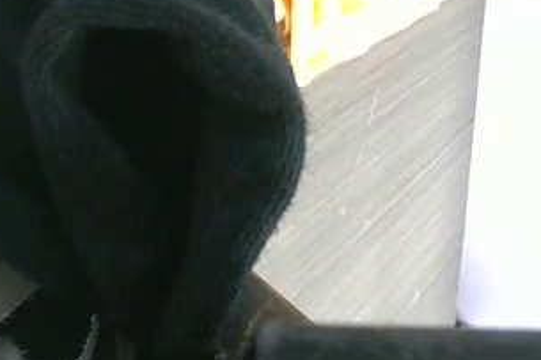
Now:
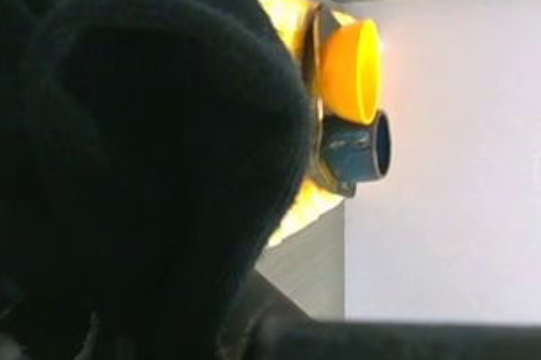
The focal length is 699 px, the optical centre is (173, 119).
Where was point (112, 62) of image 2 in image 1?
moved
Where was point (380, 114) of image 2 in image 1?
out of view
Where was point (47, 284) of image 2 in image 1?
on the gripper
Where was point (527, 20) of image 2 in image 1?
out of view
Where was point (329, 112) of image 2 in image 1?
out of view
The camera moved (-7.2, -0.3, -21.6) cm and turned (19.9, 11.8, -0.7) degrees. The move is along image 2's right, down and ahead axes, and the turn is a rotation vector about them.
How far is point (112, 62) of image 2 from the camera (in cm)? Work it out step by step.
In image 1: it moved, so can't triangulate
Depth: about 10.7 cm
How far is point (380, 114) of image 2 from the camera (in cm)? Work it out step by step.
In image 1: out of view, so can't triangulate
Depth: about 77.6 cm
